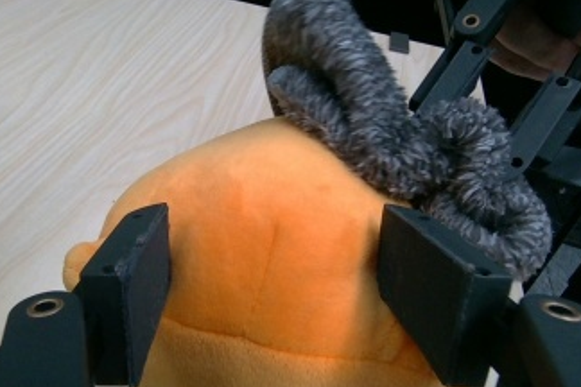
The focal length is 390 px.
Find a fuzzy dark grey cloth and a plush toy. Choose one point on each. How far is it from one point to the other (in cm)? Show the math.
Fuzzy dark grey cloth: pixel (429, 156), depth ≈ 10.6 cm
Plush toy: pixel (284, 344), depth ≈ 8.7 cm
Offset across the image ≈ 6.2 cm
Depth offset = 10.6 - 8.7 = 1.9 cm
Total distance = sqrt(offset across the image^2 + depth offset^2) = sqrt(6.2^2 + 1.9^2) = 6.5 cm
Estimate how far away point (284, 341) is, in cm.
8.7
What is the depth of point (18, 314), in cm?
6.2
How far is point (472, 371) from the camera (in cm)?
6.9
